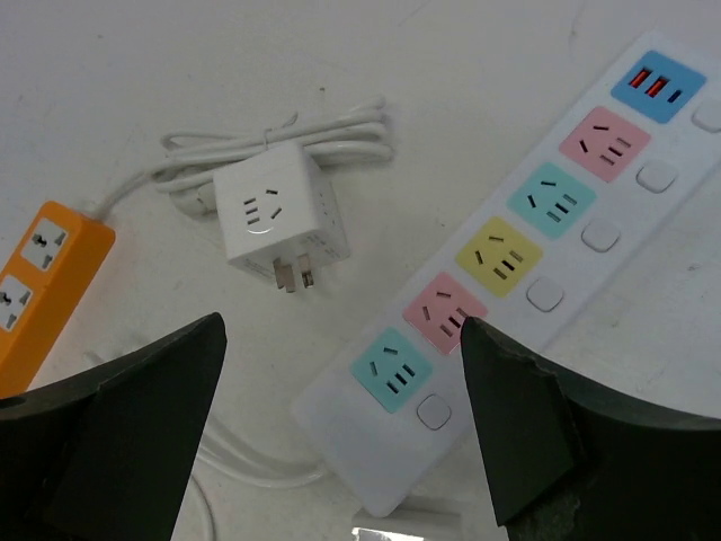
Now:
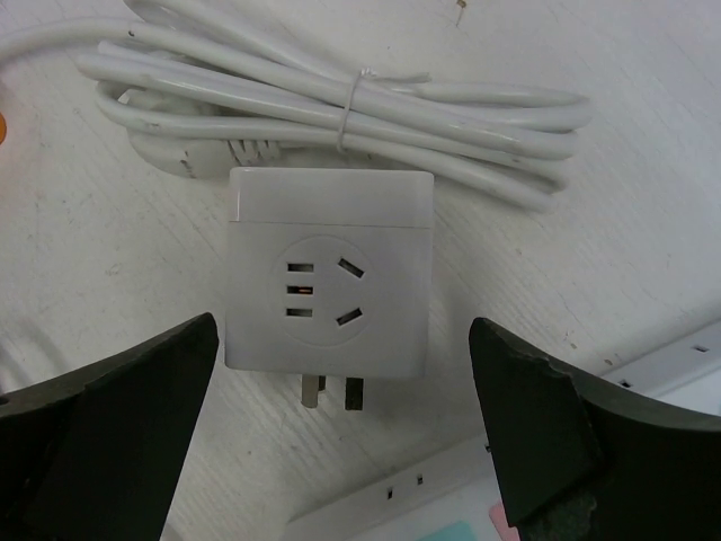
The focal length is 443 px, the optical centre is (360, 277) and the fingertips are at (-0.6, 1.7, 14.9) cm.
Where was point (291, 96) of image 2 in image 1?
[239, 148]
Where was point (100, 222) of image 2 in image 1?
[167, 263]
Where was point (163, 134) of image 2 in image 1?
[186, 188]
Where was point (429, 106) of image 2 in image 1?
[299, 125]
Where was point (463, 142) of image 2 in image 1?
[318, 132]
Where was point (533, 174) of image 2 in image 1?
[361, 134]
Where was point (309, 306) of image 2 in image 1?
[257, 216]
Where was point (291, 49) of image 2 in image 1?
[237, 132]
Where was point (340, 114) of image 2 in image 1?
[262, 146]
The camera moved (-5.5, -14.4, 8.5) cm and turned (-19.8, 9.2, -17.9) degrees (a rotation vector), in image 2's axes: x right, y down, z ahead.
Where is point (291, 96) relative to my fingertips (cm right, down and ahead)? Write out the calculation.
Same point in image 1: (239, 148)
Lens distortion: small
With the camera's turn undone = (239, 148) rotated by (19.8, -9.2, 17.9) degrees = (211, -114)
Disparity in y = -114 − 96 = -210 px
Pixels from centre = -114 − 277 = -391 px
Depth = (focal length × move down − pixels from centre × move ahead) ÷ disparity = (443 × (-14.4) − (-391) × 8.5) ÷ (-210) = (-6379.2 − (-3323.5)) ÷ (-210) = -3055.7 ÷ (-210) = 14.6 cm
Right of the camera = (x − centre x) × depth ÷ focal length = (291 − 360) × 14.6 ÷ 443 = -2.3 cm
Down from the camera = (y − centre y) × depth ÷ focal length = (96 − 277) × 14.6 ÷ 443 = -6.0 cm
From the fingertips = (right, down, depth) − fingertips = (-2.3, -6.0, 14.6) − (-0.6, 1.7, 14.9) = (-1.7, -7.7, -0.3) cm
Between the fingers? no
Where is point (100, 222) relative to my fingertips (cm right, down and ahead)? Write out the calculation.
Same point in image 1: (167, 263)
Lens distortion: small
With the camera's turn undone = (167, 263) rotated by (19.8, -9.2, 17.9) degrees = (93, 8)
Disparity in y = 8 − 222 = -214 px
Pixels from centre = 8 − 277 = -269 px
Depth = (focal length × move down − pixels from centre × move ahead) ÷ disparity = (443 × (-14.4) − (-269) × 8.5) ÷ (-214) = (-6379.2 − (-2286.5)) ÷ (-214) = -4092.7 ÷ (-214) = 19.1 cm
Right of the camera ≈ -11.4 cm
Down from the camera ≈ -2.4 cm
From the fingertips = (right, down, depth) − fingertips = (-11.4, -2.4, 19.1) − (-0.6, 1.7, 14.9) = (-10.8, -4.1, 4.2) cm
Between the fingers? no
